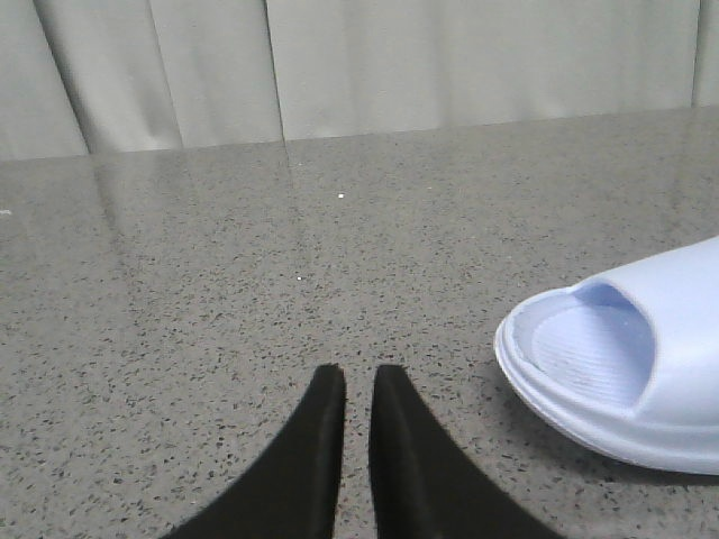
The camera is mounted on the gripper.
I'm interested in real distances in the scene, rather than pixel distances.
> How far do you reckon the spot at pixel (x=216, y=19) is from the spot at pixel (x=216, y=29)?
About 10 mm.
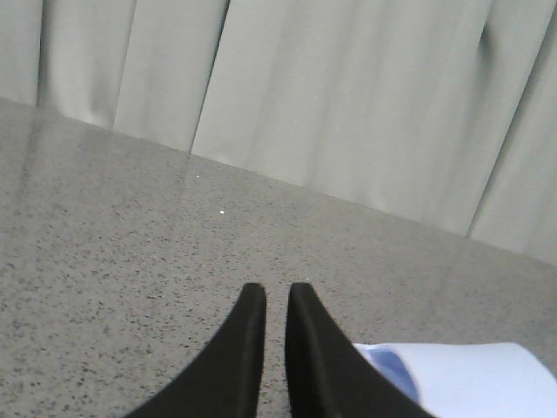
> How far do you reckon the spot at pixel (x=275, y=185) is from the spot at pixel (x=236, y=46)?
About 198 mm.
